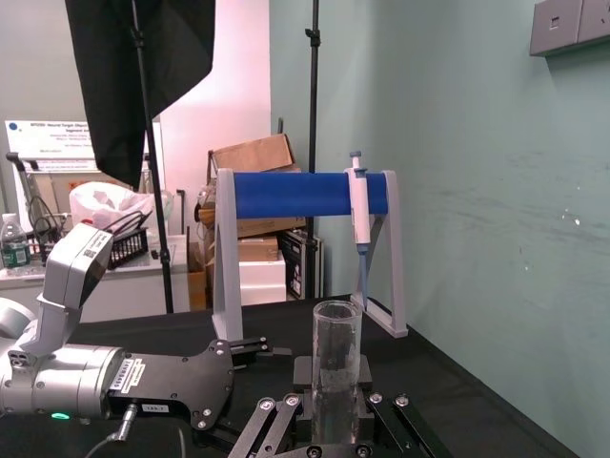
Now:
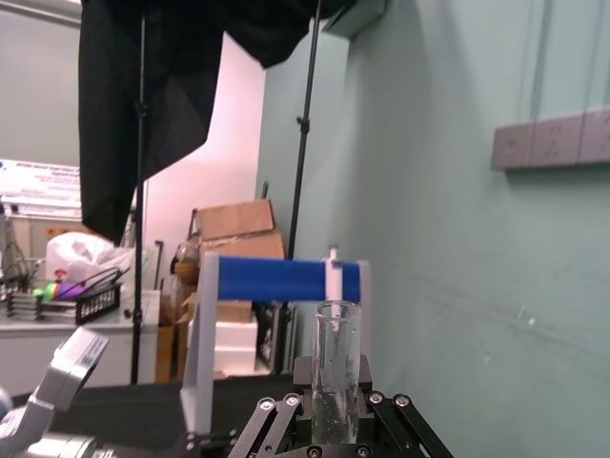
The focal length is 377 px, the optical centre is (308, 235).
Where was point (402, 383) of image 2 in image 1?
[435, 304]
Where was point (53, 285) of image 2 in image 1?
hidden
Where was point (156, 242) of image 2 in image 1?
[178, 191]
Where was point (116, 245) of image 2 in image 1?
[135, 190]
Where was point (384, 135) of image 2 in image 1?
[403, 42]
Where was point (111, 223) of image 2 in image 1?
[126, 165]
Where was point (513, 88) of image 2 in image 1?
out of view
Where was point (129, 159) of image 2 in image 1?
[134, 96]
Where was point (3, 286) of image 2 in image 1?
[35, 239]
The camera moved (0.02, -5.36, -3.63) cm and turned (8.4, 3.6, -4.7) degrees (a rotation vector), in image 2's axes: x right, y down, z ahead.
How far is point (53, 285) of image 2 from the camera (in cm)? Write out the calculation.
Match in image 1: hidden, so can't triangulate
Depth ≈ 123.2 cm
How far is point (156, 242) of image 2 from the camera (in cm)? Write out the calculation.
Match in image 1: (178, 191)
Lens distortion: small
With the camera's turn undone = (178, 191) rotated by (-8.4, -3.6, 4.7) degrees = (154, 234)
Parallax in y = 234 - 242 = -8 px, too small to triangulate
Depth ≈ 254.7 cm
